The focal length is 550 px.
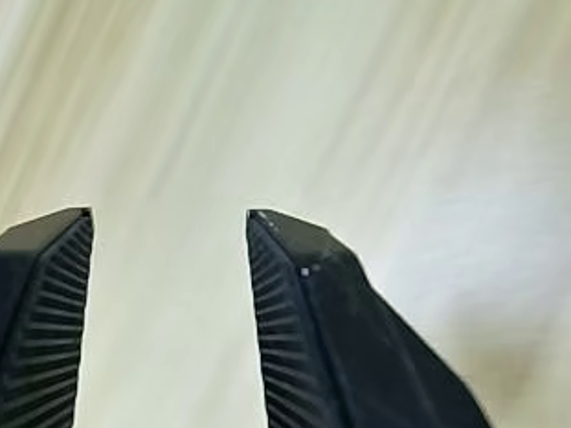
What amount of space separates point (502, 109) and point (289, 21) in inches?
2.58

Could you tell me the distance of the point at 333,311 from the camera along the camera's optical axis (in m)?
0.067

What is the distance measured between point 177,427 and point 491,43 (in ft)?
0.400

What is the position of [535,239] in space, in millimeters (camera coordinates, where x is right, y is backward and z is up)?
(48, -121, -5)

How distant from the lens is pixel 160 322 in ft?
0.524

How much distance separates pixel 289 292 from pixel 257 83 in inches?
4.13

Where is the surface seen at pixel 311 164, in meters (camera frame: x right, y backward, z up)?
(0.006, -0.149, 0.013)

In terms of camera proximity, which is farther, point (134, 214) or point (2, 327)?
point (134, 214)

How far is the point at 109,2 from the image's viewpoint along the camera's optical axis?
0.206m

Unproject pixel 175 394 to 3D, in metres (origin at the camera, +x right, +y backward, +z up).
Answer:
(-0.030, -0.151, -0.049)

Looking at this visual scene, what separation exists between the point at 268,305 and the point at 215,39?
11.9 centimetres

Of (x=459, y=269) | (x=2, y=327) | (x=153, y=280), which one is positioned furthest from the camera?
(x=153, y=280)

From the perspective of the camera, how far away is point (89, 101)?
0.654 ft

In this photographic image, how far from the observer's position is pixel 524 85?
12.9cm

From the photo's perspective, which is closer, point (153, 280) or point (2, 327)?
point (2, 327)

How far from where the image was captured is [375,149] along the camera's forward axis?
14.2 cm

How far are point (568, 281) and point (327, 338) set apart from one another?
0.071 meters

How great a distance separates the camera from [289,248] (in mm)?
76

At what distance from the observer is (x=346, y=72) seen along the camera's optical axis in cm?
15.1

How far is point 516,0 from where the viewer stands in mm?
134

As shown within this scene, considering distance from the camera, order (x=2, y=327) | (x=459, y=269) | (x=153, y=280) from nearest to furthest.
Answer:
1. (x=2, y=327)
2. (x=459, y=269)
3. (x=153, y=280)
